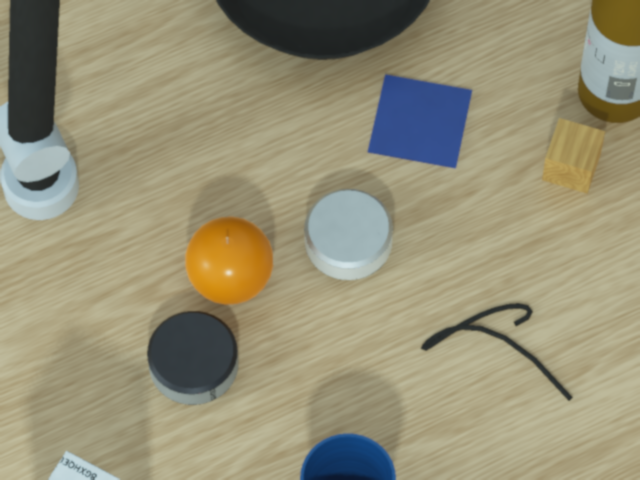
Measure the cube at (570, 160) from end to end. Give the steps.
Physical span ~ 6.3 cm
Edge pixels: (563, 186), (582, 125)
Apparent span = sqrt((582 - 563)**2 + (186 - 125)**2) = 64 px
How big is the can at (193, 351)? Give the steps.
Physical span ~ 8.8 cm
Edge pixels: (193, 311), (193, 404)
Apparent span = 404 - 311 = 93 px
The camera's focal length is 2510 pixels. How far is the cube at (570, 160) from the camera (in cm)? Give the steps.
Depth = focal length * physical span / apparent span = 2510 * 6.3 / 64 = 247.1 cm
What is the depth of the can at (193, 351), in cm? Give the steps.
Depth = focal length * physical span / apparent span = 2510 * 8.8 / 93 = 237.5 cm
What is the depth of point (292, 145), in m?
2.479
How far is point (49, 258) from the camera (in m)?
2.427
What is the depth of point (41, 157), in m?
2.345
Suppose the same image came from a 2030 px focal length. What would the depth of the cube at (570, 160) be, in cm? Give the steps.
Depth = focal length * physical span / apparent span = 2030 * 6.3 / 64 = 199.8 cm
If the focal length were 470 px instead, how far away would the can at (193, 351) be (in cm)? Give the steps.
Depth = focal length * physical span / apparent span = 470 * 8.8 / 93 = 44.5 cm
